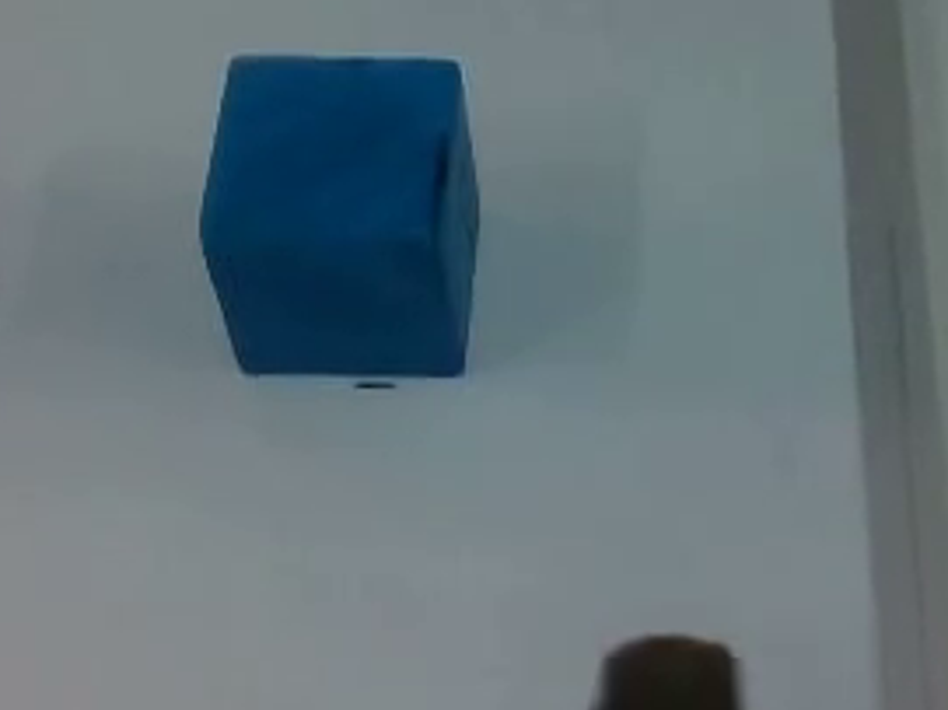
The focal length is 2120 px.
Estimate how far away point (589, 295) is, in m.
0.46
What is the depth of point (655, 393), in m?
0.44
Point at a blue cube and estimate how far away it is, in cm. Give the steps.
Location: (344, 187)
Edges: (335, 372), (343, 60)
Size in pixels = √((343 - 335)² + (372 - 60)²) = 312 px
Real size ≈ 6.5 cm
Depth = focal length × real size / size in pixels = 2120 × 6.5 / 312 = 44.2 cm
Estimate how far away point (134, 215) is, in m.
0.48
